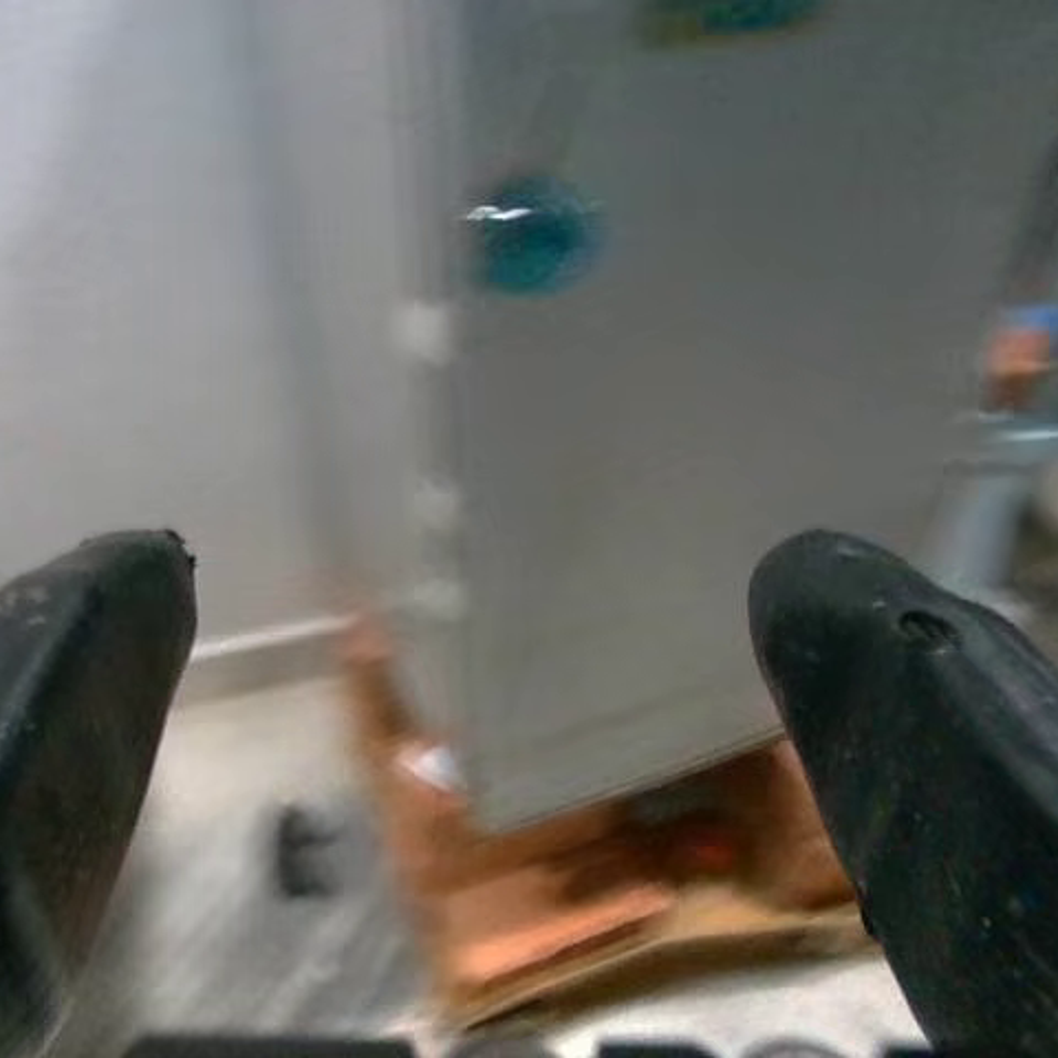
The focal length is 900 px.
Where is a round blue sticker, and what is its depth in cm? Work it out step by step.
Position in the image: (530, 234)
Edge pixels: (482, 283), (576, 189)
Size in pixels = sqrt((576 - 482)^2 + (283 - 189)^2) = 133 px
Actual size: about 6.8 cm
Depth = focal length * actual size / size in pixels = 900 * 6.8 / 133 = 46.0 cm
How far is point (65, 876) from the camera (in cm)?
6.9
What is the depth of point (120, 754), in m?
0.079
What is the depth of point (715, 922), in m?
0.868
